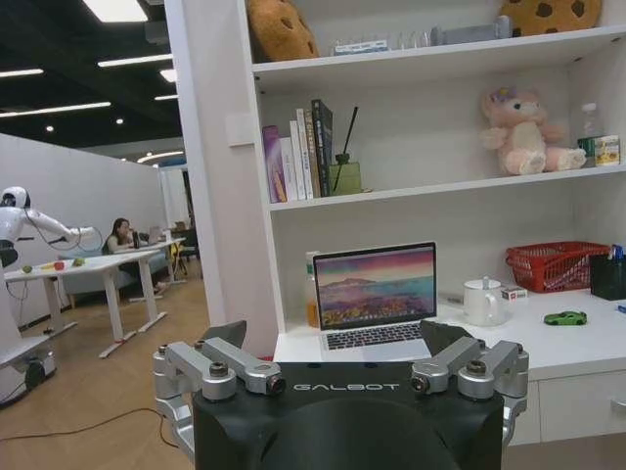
Prompt: Pixel 537,222 to pixel 171,171, how far (feet)? Roughly is fine. Return JSON.
Response: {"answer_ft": 18}

Prompt: Pixel 296,171 to pixel 208,158, how far (feet)? Roughly is fine. Return JSON.
Response: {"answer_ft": 1}

Prompt: Pixel 136,167 to pixel 4,351, how far (feet)? Roughly is fine. Return JSON.
Response: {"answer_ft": 14}

Prompt: checking depth order, pixel 171,171 or pixel 296,171 nearer the camera? Return JSON.
Response: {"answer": "pixel 296,171"}

Prompt: How far from the camera would you say pixel 537,222 is (feet)? Roughly is fine. Return JSON.
Response: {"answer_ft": 4}

Prompt: Please report how much more distance separates the camera from pixel 136,167 than from pixel 91,388. In feet, please. Roughly is fine. Return JSON.
Response: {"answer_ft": 11}

Prompt: Camera-to-pixel 208,158 range (feet)? Roughly is fine. Return JSON.
Response: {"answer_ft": 4}

Prompt: Work out how far pixel 4,351 is from the camera's viewpoint. In feet, please. Roughly is fine. Return JSON.
Response: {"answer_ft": 8}

